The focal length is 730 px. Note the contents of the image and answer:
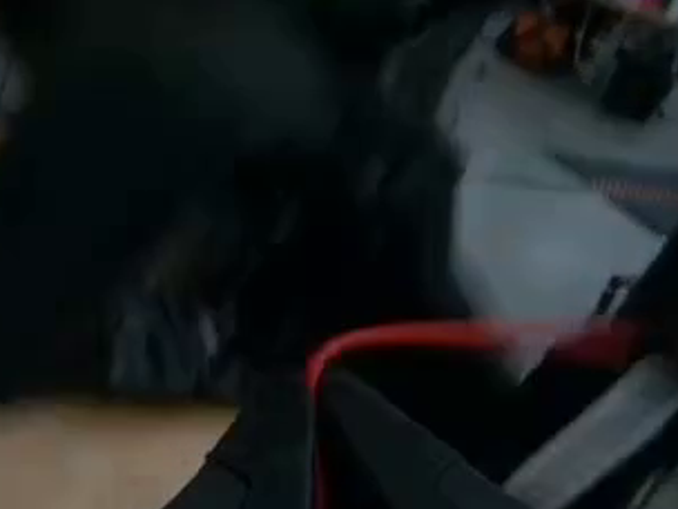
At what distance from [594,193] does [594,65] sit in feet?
5.33

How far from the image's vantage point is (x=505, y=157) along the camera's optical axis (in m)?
3.84

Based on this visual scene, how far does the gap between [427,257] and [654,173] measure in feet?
15.40

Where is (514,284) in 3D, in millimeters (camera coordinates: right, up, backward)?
(611, -109, -2687)

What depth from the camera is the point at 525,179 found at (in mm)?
3729

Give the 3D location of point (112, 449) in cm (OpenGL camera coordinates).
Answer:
(-12.0, -10.4, -36.9)

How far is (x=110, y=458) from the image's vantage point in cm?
36.3

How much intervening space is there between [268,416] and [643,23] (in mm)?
5536

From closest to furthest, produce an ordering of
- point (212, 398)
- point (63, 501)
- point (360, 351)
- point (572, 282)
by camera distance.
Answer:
point (360, 351) < point (63, 501) < point (212, 398) < point (572, 282)

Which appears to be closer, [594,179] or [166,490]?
[166,490]

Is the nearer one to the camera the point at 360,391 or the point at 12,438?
the point at 360,391

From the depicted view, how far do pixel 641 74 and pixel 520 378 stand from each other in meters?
5.39

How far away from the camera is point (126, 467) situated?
0.36 m

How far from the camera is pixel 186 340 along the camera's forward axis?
1.444 feet

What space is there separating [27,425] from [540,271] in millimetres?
2678

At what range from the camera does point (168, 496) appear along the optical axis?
360mm

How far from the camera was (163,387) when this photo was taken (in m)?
0.40

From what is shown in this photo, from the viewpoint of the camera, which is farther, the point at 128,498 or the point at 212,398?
the point at 212,398

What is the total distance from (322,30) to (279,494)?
4.26 inches

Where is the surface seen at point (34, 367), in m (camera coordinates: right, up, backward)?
(-0.043, -0.016, -0.097)

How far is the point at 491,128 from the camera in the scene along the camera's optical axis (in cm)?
422.9

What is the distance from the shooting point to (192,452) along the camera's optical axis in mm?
391

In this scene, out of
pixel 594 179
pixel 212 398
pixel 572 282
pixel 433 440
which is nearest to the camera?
pixel 433 440
